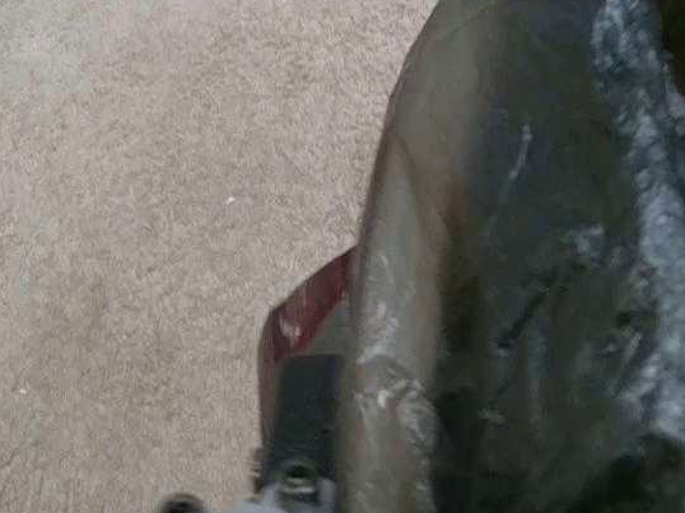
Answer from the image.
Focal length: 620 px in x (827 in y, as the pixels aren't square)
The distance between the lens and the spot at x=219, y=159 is 48.7 cm.
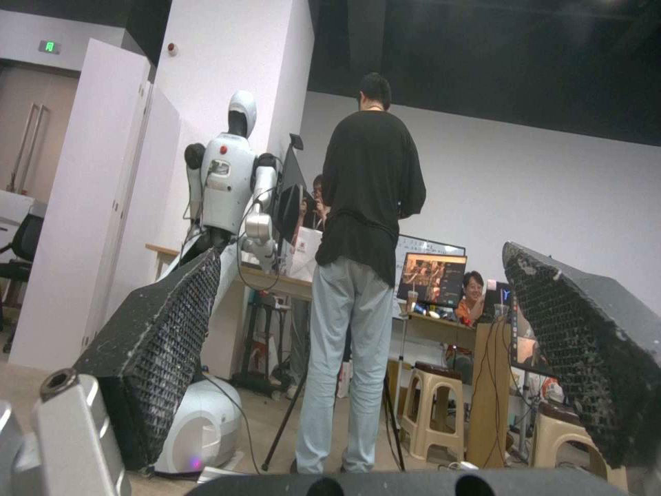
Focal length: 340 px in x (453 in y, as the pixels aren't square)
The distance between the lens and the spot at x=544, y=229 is 386.8 cm.
